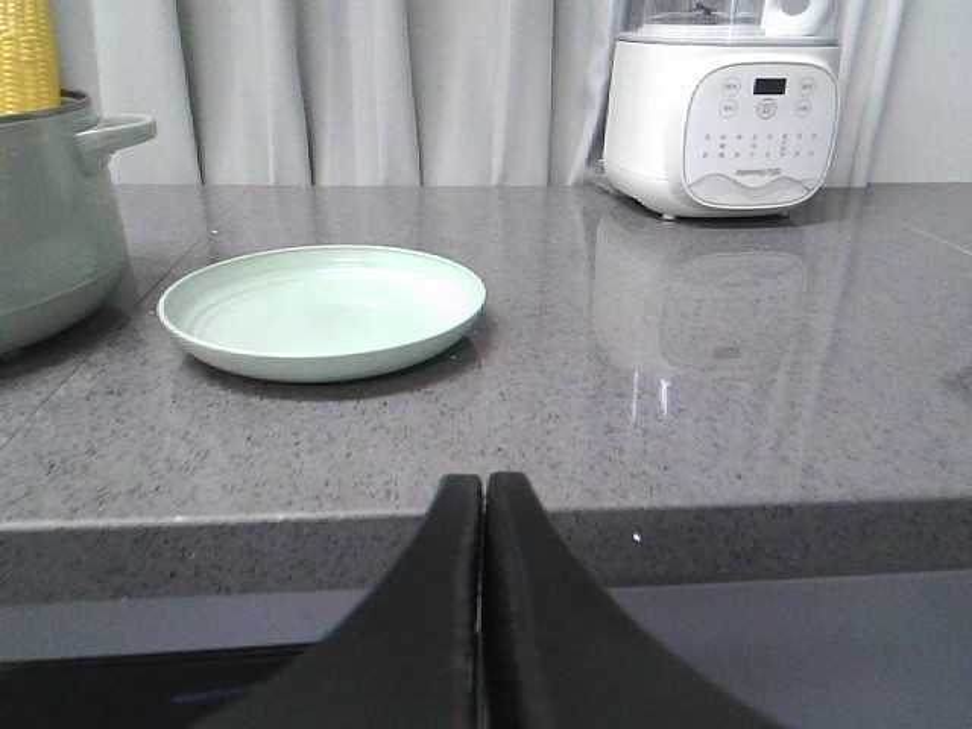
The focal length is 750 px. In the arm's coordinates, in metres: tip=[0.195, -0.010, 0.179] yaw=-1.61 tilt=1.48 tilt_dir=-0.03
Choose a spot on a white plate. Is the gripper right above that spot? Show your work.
White plate: pixel (319, 312)
Going straight down, the gripper lands: below the picture
Gap right in the picture ≈ -0.104 m
Gap up in the picture ≈ 0.357 m
Picture right, in the arm's axes = (cos(yaw), sin(yaw)) = (cos(-1.61), sin(-1.61)) = (-0.039, -0.999)
Picture up, in the arm's axes = (-sin(yaw), cos(yaw)) = (0.999, -0.039)
Move = gap right × picture right + gap up × picture up = -0.104 × (-0.039, -0.999) + 0.357 × (0.999, -0.039) = (0.361, 0.090) m
Target = tip + move = (0.195, -0.010) + (0.361, 0.090) = (0.556, 0.080) m
Length of the move = √(0.361² + 0.090²) = 0.372 m
Lined up (within 0.02 m)? 0.372 ≥ 0.02, so no
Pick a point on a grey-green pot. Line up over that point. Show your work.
Grey-green pot: pixel (63, 236)
Going straight down, the gripper lands: below the picture
Gap right in the picture ≈ -0.235 m
Gap up in the picture ≈ 0.315 m
Picture right, in the arm's axes = (cos(yaw), sin(yaw)) = (cos(-1.61), sin(-1.61)) = (-0.039, -0.999)
Picture up, in the arm's axes = (-sin(yaw), cos(yaw)) = (0.999, -0.039)
Move = gap right × picture right + gap up × picture up = -0.235 × (-0.039, -0.999) + 0.315 × (0.999, -0.039) = (0.324, 0.222) m
Target = tip + move = (0.195, -0.010) + (0.324, 0.222) = (0.519, 0.212) m
Length of the move = √(0.324² + 0.222²) = 0.393 m
Lined up before moving (within 0.02 m)? 0.393 ≥ 0.02, so no
